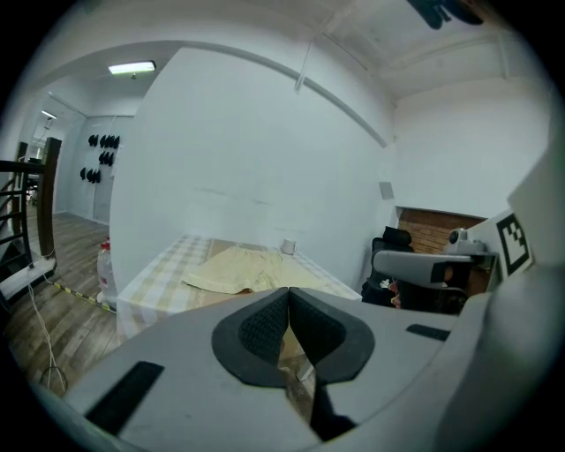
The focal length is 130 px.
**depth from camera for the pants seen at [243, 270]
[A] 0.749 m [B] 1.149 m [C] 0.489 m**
[C] 0.489 m

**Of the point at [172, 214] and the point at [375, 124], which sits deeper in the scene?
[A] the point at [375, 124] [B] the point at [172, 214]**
[A] the point at [375, 124]

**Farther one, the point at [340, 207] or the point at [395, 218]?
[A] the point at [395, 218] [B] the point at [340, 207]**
[A] the point at [395, 218]

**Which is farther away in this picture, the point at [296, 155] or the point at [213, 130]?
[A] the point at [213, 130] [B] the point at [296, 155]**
[B] the point at [296, 155]

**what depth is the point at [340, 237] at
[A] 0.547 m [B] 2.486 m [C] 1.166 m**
[C] 1.166 m

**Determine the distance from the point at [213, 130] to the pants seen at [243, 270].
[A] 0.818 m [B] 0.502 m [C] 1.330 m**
[A] 0.818 m

